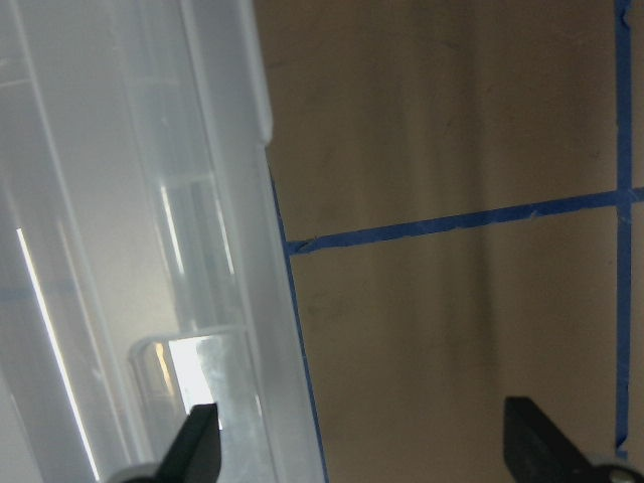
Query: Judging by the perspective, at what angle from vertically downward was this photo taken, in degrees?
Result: 15 degrees
